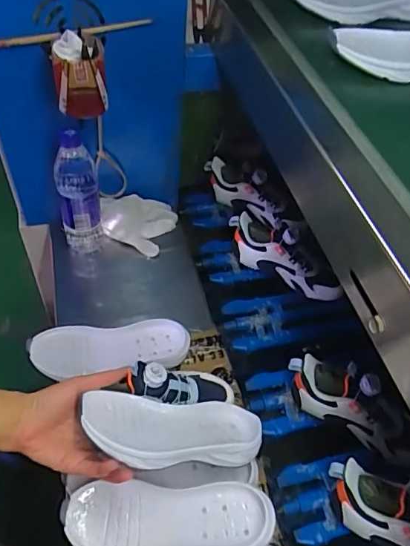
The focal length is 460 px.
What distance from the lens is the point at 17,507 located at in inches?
44.98

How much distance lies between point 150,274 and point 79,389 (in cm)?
29.1

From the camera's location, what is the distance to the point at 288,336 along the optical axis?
2.564ft

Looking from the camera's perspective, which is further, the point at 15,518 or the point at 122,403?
the point at 15,518

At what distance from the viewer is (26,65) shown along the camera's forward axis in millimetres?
620

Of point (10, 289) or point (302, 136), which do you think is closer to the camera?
point (302, 136)

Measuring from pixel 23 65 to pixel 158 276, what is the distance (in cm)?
37.7

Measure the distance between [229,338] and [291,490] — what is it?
246 millimetres

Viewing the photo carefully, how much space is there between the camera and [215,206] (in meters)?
0.922

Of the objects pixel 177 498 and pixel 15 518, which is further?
pixel 15 518

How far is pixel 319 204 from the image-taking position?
89.7 centimetres

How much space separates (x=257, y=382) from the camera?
0.712m

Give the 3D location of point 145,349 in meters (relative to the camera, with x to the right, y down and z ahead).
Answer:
(-0.087, 0.112, 0.681)

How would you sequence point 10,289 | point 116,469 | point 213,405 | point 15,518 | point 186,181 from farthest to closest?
point 10,289, point 15,518, point 186,181, point 213,405, point 116,469

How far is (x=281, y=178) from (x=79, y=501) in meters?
0.652

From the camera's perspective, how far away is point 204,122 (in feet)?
2.643

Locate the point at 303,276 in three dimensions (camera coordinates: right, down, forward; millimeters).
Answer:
(169, 6, 790)

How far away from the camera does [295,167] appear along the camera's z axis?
88.1 centimetres

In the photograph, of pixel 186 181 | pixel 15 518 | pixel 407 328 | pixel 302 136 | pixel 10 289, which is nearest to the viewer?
pixel 407 328

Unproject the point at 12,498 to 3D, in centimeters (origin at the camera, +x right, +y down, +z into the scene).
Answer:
(-46.2, 54.3, 114.6)

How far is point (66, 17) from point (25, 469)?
103.7 centimetres

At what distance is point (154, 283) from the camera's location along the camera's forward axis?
0.791 metres

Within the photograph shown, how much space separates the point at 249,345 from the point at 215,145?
0.384m
